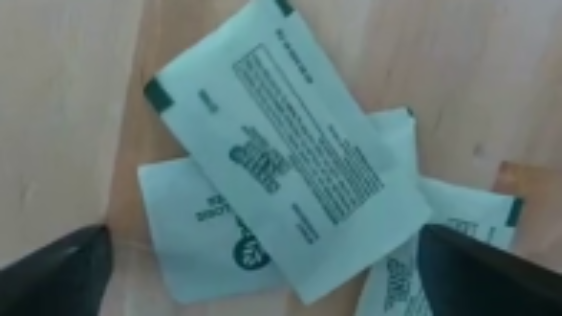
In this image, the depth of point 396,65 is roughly 112 mm.
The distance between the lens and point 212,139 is 101 mm.
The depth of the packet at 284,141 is 105 mm.
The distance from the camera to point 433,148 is 120 mm.
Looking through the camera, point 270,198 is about 107 mm away.
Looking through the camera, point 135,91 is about 98 mm away.
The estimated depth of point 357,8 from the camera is 106 mm.
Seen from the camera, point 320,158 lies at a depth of 108 mm.
